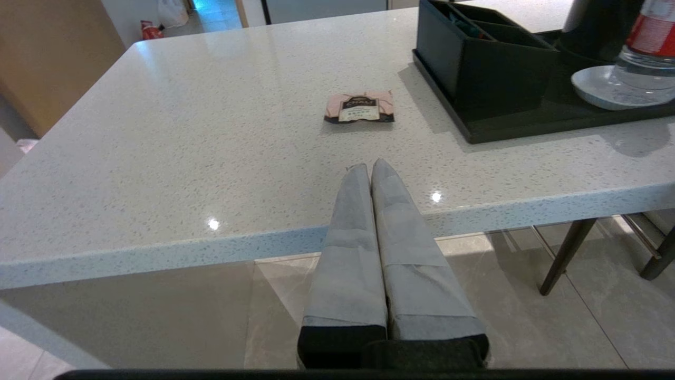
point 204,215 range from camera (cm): 33.8
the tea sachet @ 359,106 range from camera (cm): 44.7
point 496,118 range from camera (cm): 41.1
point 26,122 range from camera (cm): 172.7
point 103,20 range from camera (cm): 250.1
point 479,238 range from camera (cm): 133.7
